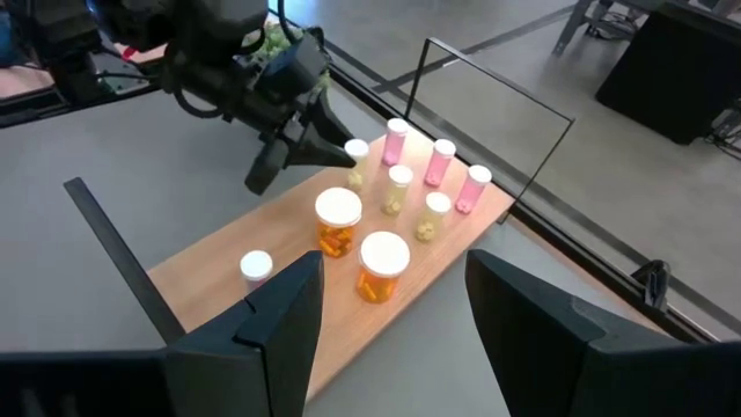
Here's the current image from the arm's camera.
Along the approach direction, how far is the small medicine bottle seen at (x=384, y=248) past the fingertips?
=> Close to 210 millimetres.
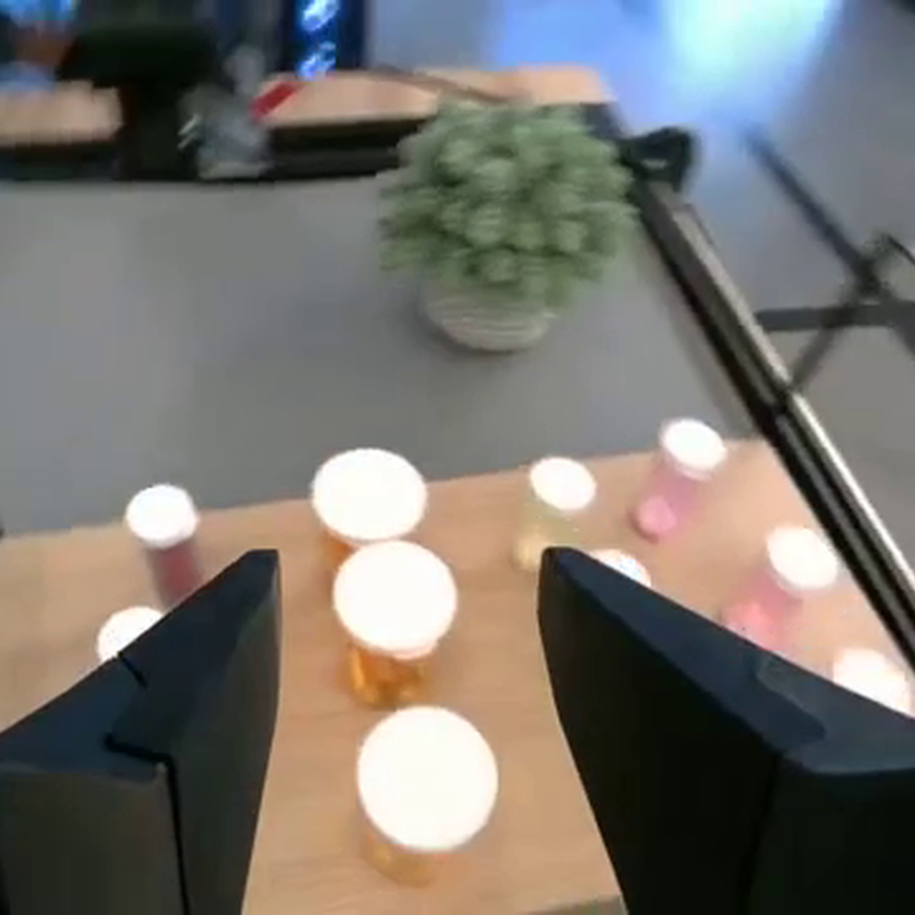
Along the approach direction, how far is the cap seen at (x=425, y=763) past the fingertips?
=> Close to 120 millimetres.
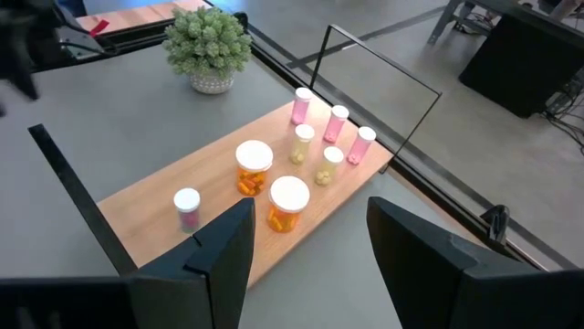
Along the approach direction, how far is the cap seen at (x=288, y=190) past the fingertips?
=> Close to 210 millimetres.
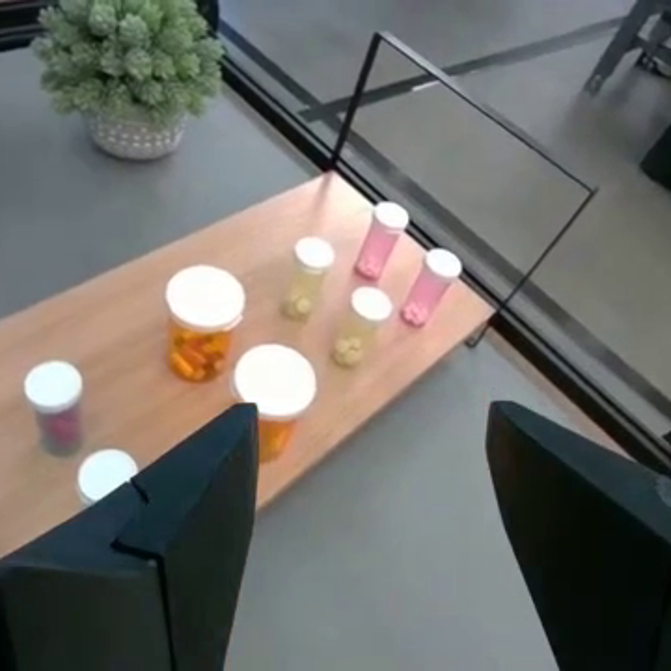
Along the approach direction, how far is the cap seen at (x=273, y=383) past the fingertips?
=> Close to 205 millimetres.
